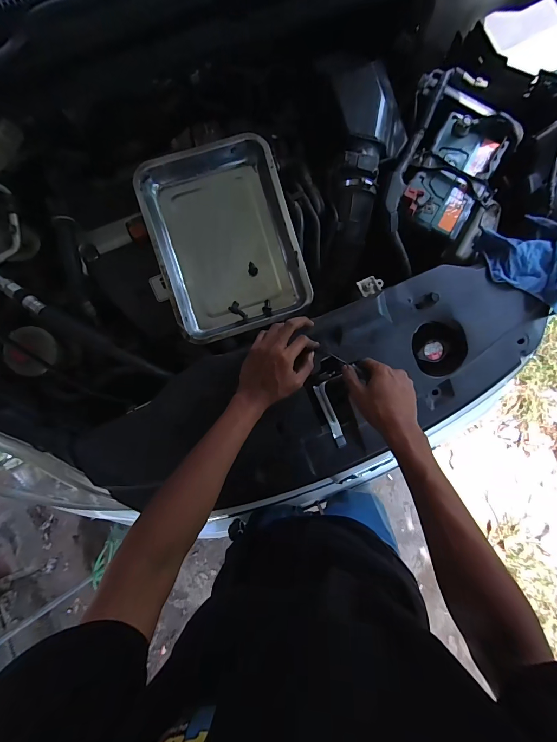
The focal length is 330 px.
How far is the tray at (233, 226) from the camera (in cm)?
64.7
